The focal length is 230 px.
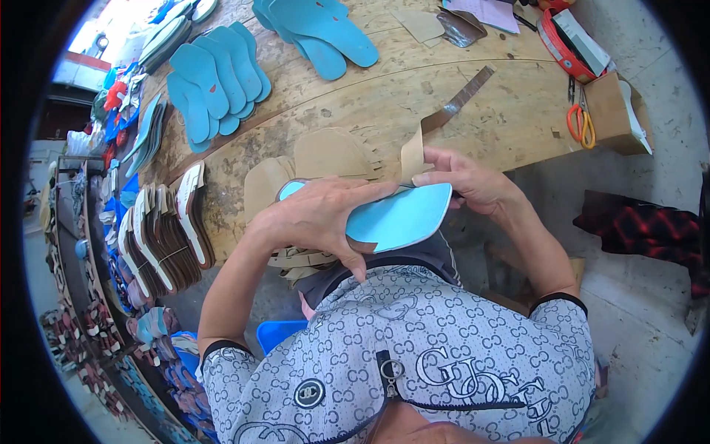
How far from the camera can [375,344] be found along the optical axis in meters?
0.204

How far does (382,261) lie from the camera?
0.445 m

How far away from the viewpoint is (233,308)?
0.738 feet

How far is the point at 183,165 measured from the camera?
40.3 centimetres

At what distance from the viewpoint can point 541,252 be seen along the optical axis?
0.243m

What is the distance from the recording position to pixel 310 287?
19.51 inches

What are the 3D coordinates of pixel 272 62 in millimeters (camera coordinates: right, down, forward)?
(-215, -346, 370)

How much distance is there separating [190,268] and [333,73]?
1.737ft

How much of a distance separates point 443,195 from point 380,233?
0.077 m

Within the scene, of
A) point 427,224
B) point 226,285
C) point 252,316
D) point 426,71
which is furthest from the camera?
point 252,316

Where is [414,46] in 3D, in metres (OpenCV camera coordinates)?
(0.087, -0.352, 0.350)

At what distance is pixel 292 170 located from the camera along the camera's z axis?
37.5cm

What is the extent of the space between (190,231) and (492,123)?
0.662 meters

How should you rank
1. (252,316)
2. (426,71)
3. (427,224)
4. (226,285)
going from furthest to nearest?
(252,316), (426,71), (226,285), (427,224)

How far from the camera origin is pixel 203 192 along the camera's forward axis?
40.6cm

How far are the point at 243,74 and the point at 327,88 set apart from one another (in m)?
0.188

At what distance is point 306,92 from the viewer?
1.221ft

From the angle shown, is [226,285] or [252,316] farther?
[252,316]

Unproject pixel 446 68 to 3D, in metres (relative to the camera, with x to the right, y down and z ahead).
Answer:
(0.148, -0.300, 0.351)

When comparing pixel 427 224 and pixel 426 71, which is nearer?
pixel 427 224

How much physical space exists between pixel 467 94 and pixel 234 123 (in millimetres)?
466

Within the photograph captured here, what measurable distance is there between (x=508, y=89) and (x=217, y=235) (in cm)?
69.3
